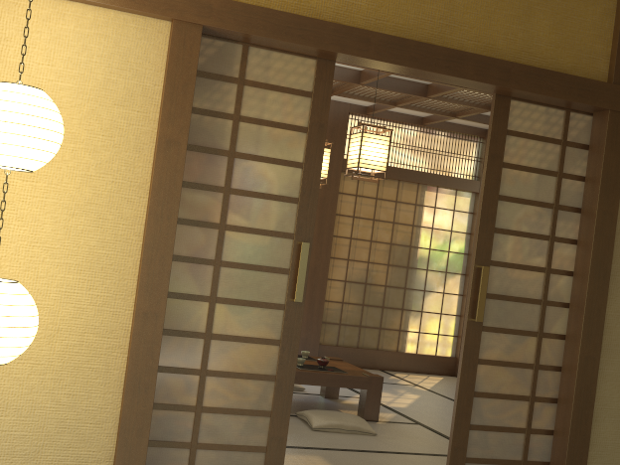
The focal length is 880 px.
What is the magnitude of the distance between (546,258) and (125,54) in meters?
2.54

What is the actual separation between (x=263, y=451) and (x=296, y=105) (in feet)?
5.73

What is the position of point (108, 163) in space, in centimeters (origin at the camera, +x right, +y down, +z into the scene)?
(-92, -32, 401)

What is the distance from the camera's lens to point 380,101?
929 centimetres

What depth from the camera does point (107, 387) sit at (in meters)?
4.03

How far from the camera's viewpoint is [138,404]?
13.2 ft

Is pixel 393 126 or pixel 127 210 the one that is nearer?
pixel 127 210

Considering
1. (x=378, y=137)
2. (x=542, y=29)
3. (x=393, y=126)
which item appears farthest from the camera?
(x=393, y=126)

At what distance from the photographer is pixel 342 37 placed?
4303mm

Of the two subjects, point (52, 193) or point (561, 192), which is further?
point (561, 192)

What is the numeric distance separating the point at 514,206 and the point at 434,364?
591 cm

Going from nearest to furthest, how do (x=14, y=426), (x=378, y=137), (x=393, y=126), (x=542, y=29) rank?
(x=14, y=426)
(x=542, y=29)
(x=378, y=137)
(x=393, y=126)

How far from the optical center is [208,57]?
429 cm

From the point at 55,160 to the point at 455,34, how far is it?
2.12 meters

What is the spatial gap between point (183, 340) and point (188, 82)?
48.6 inches

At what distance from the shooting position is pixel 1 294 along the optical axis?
3112 millimetres

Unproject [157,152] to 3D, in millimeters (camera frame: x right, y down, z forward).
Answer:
(-700, -367, 4036)

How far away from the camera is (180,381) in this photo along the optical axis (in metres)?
4.27

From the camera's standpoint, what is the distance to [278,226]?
4.42 meters

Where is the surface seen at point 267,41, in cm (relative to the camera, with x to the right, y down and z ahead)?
(-20, -92, 424)

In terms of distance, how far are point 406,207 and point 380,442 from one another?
4706mm

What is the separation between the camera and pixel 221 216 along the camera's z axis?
4317 mm

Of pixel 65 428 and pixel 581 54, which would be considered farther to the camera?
pixel 581 54
